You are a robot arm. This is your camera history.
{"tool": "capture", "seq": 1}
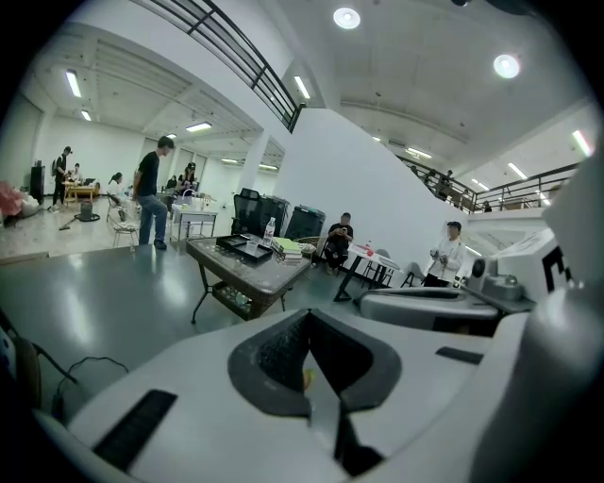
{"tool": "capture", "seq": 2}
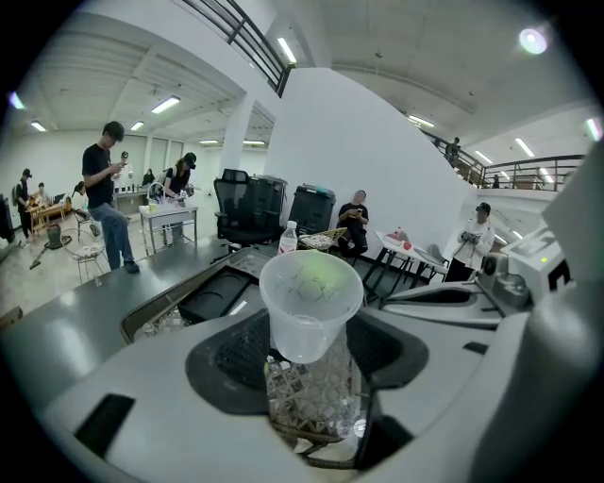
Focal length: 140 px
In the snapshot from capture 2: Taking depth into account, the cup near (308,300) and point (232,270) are 44 cm apart.
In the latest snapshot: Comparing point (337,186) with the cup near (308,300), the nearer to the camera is the cup near (308,300).
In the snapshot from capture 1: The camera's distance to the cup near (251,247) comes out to 78 cm.
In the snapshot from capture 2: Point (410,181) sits 204 cm from the camera.
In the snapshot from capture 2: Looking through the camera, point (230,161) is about 190 cm away.
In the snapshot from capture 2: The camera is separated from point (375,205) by 232 cm.
